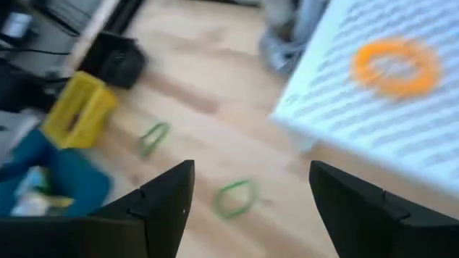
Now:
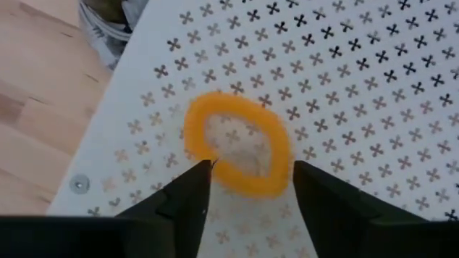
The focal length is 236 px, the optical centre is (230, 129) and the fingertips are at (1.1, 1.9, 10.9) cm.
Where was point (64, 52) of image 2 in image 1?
[246, 71]
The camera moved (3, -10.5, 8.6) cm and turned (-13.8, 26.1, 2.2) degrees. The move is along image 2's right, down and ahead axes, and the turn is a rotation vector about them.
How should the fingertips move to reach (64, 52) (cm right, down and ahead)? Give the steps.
Match in image 1: (246, 71)
Lens distortion: small
Without the rotation = (246, 71) rotated by (13.8, -26.1, -2.2) degrees = (125, -2)
Disparity in x = 125 - 64 = 61 px
Pixels from centre = 125 - 230 = -105 px
Depth = (focal length * move right - pixels from centre * move ahead) / disparity = (236 * 3 - (-105) * 8.6) / 61 = (708 - (-903)) / 61 = 1611 / 61 = 26.4 cm
Right of the camera ≈ -18.9 cm
Down from the camera ≈ -8.7 cm
Offset = (right, down, depth) - fingertips = (-18.9, -8.7, 26.4) - (1.1, 1.9, 10.9) = (-20.0, -10.6, 15.5) cm
Between the fingers? no
